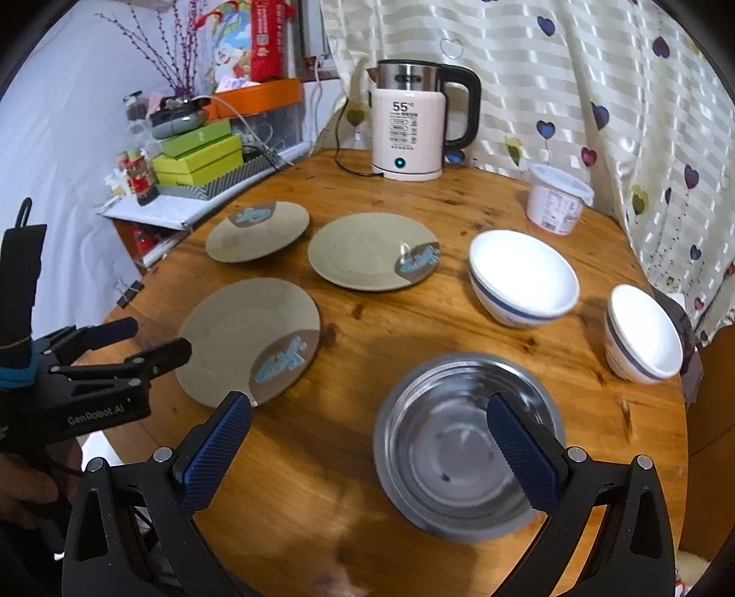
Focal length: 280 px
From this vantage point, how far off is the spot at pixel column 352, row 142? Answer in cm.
68.0 cm

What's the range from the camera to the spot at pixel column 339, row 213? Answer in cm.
40.2 cm

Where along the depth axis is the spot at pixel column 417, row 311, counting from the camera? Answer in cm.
27.1 cm

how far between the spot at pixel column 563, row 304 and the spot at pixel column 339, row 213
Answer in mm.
323 mm

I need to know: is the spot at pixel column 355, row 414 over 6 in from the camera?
yes

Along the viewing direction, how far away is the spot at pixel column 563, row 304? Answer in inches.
7.8 in

